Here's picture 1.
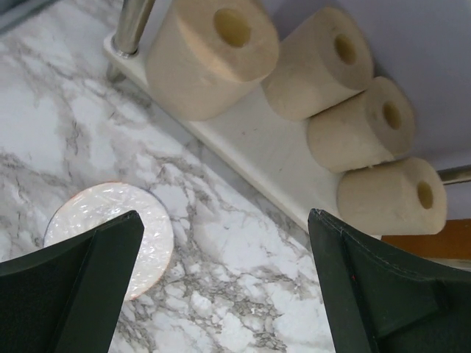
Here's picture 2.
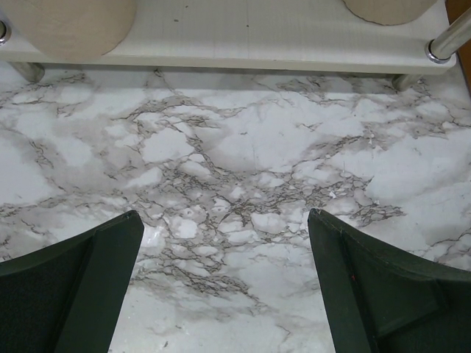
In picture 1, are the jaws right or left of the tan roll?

Left.

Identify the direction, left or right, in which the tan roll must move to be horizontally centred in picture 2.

Right.

